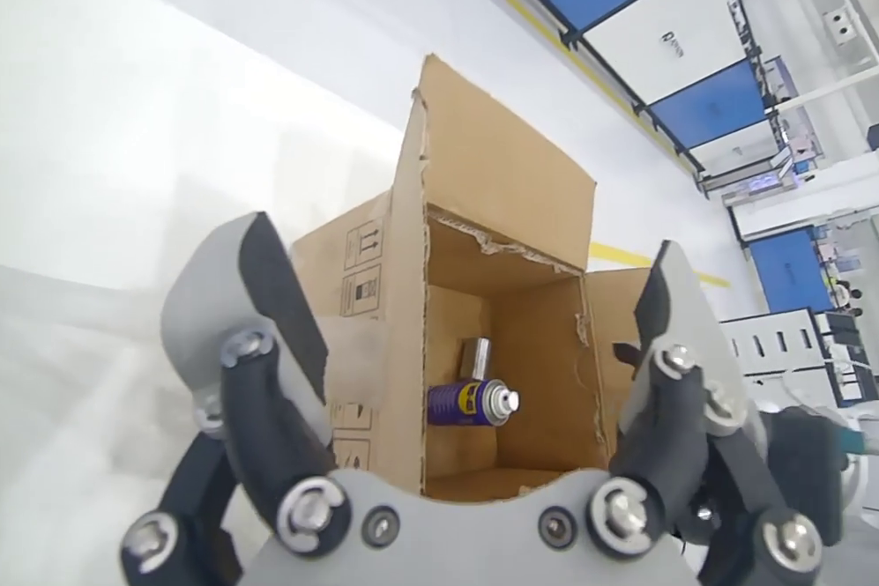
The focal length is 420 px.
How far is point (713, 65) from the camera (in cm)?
343.1
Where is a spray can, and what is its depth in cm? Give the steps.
Pixel: (464, 403)
Opposite edges: (473, 380), (473, 426)
Span in pixels = 426 - 380 = 46 px
Actual span ~ 4.6 cm
Depth = focal length * actual span / span in pixels = 420 * 4.6 / 46 = 42.0 cm
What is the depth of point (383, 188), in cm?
52.6
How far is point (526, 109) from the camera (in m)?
2.311
